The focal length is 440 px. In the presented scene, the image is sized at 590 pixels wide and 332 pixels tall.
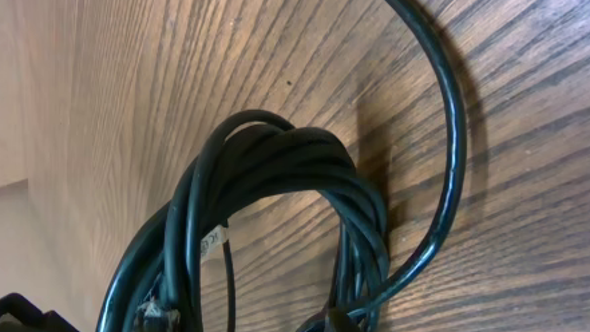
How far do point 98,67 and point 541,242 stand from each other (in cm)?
31.5

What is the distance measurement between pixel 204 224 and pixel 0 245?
90.9 cm

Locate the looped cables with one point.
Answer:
(277, 200)

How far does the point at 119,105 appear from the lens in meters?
0.316

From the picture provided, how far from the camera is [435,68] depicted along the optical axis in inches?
4.74

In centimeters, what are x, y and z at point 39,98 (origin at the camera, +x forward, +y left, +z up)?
(51.5, 31.8, 8.4)

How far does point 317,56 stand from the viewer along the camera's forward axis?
15.6 centimetres

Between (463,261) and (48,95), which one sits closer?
(463,261)

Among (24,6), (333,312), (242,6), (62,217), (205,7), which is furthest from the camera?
(62,217)

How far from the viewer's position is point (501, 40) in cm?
11.0

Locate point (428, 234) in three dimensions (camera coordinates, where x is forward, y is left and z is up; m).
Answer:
(0.133, -0.040, -0.021)

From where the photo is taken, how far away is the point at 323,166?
0.131 meters

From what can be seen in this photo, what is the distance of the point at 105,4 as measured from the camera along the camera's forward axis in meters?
0.281

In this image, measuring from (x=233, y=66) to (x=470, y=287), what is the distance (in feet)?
0.422

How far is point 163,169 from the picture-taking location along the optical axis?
0.289 metres

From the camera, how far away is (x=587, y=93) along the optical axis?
101 mm

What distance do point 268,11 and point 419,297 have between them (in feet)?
0.390

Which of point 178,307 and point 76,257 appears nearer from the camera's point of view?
point 178,307
